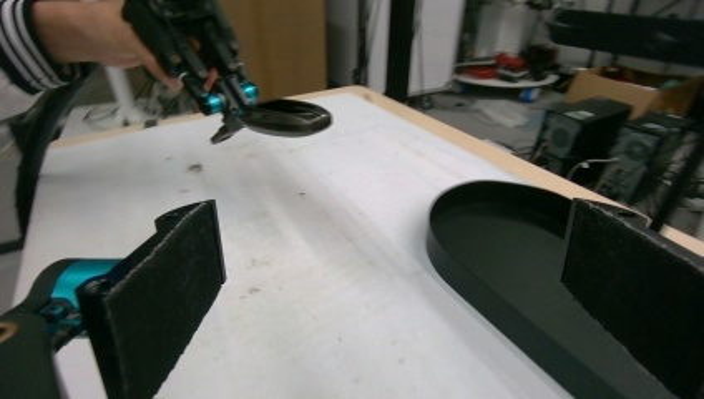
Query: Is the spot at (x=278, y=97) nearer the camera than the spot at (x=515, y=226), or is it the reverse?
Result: The spot at (x=515, y=226)
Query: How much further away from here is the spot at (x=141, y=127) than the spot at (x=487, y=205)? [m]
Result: 0.20 m
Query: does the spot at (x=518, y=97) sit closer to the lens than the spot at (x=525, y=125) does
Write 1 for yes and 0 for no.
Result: 0
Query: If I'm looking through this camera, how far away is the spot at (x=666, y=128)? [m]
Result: 1.43 m
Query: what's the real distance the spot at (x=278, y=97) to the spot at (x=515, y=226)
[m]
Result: 1.84 m
